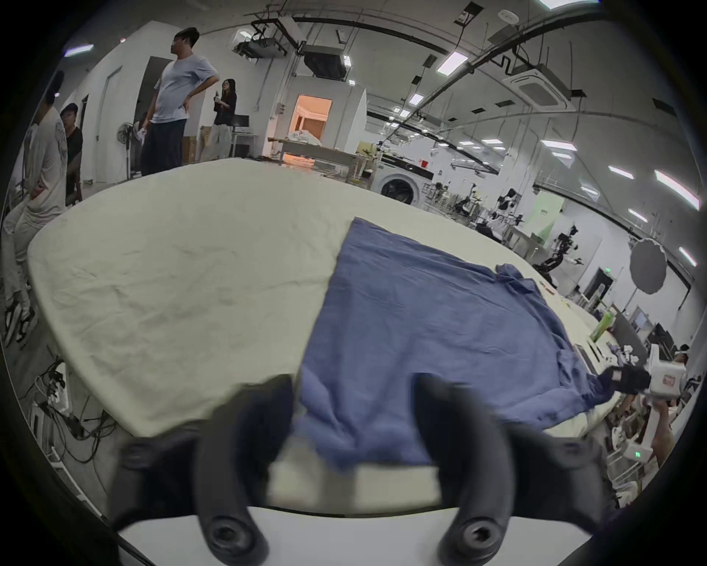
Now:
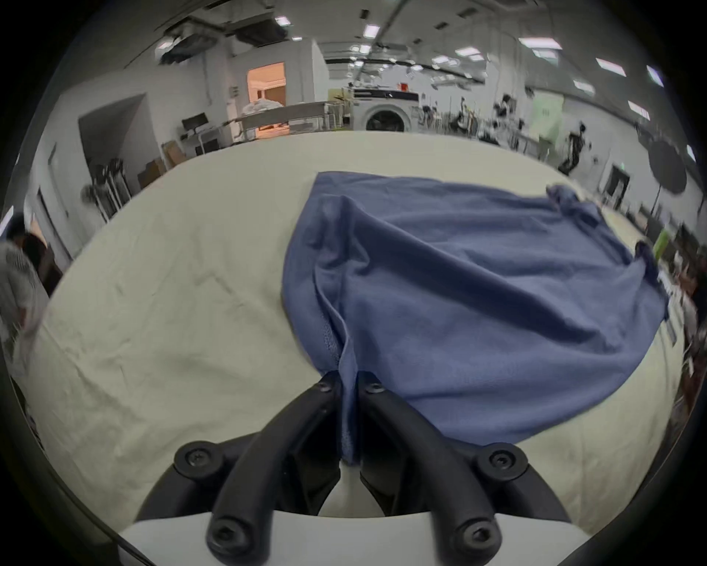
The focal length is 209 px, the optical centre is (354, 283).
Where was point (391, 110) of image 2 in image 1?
[407, 181]
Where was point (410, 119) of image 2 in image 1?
[419, 194]
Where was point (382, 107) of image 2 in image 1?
[400, 176]
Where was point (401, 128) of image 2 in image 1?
[409, 199]
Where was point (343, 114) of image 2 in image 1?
[365, 168]
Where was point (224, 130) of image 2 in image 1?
[258, 141]
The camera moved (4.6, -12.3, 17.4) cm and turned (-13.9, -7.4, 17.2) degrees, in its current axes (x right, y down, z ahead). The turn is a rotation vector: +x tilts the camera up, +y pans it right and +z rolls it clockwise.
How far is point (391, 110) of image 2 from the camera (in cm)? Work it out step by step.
Same point in image 1: (407, 181)
Lens distortion: too large to triangulate
Estimated depth ≈ 139.4 cm
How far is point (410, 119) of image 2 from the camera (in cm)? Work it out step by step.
Same point in image 1: (419, 194)
Lens distortion: too large to triangulate
Estimated depth ≈ 145.2 cm
